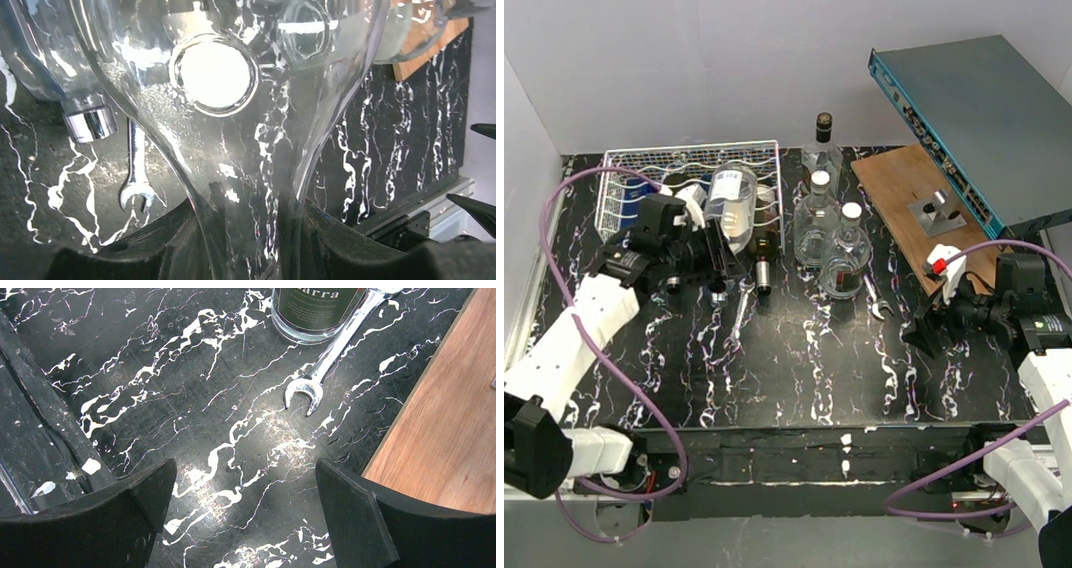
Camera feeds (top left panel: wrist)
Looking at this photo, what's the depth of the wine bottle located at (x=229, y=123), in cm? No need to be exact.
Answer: Around 9 centimetres.
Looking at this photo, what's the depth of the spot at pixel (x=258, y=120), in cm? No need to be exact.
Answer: Around 9 centimetres.
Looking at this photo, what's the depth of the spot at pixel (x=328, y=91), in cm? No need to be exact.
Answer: Around 10 centimetres.
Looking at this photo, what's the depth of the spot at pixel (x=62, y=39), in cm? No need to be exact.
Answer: Around 19 centimetres.
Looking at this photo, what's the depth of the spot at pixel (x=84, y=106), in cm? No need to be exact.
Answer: Around 22 centimetres.
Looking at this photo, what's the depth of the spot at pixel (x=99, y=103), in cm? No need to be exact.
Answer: Around 23 centimetres.
